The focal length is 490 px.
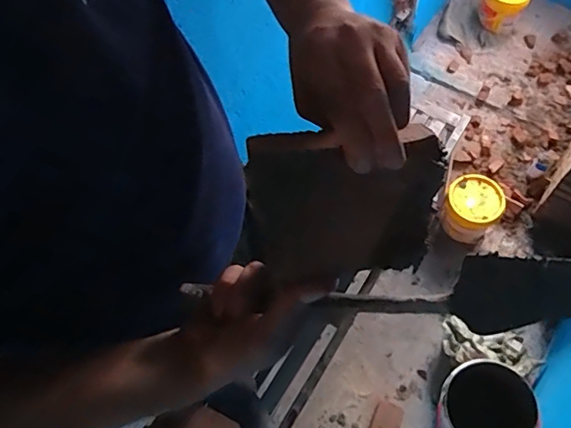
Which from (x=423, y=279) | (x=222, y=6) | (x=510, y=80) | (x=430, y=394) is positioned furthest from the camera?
(x=510, y=80)

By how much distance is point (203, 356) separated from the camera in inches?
15.08

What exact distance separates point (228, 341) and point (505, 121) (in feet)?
8.342

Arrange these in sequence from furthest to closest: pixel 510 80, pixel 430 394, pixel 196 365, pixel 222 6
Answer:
pixel 510 80 > pixel 430 394 > pixel 222 6 > pixel 196 365

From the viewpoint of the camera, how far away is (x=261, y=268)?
40.6 cm

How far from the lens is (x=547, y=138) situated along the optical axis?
244.2 centimetres

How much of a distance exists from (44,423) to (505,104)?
106.15 inches

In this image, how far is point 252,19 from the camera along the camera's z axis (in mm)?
1390

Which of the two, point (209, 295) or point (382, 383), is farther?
point (382, 383)

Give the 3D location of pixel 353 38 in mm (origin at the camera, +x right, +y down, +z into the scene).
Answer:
(44, -114, 316)

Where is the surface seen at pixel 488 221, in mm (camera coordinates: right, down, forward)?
(861, 31, 2036)

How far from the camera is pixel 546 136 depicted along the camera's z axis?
8.060 ft

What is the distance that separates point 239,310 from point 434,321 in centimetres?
183.4

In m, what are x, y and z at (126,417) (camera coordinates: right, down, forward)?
(-0.123, 0.158, 0.393)

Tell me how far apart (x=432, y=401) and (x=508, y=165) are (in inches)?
47.84

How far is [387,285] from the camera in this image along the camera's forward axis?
2204 millimetres

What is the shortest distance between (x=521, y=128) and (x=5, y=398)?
8.613 ft

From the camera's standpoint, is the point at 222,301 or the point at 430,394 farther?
the point at 430,394

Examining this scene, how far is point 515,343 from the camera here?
198.2cm

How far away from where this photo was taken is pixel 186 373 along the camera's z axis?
38.0 centimetres

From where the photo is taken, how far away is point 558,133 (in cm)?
242.3

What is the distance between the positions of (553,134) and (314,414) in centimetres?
181.4

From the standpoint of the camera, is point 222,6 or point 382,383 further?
point 382,383
